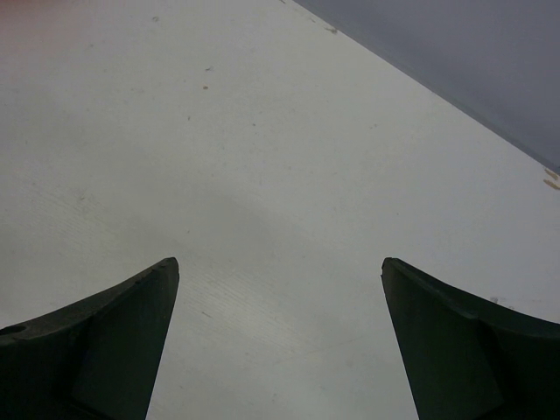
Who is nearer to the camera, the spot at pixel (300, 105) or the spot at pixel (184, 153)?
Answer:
spot at pixel (184, 153)
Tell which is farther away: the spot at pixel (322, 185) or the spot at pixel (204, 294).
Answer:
spot at pixel (322, 185)
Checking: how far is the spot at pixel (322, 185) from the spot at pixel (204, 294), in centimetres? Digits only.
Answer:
17.7
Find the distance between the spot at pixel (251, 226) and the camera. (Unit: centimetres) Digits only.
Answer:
35.9
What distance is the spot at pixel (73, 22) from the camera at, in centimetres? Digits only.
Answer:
37.9
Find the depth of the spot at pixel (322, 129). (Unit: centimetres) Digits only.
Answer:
42.5
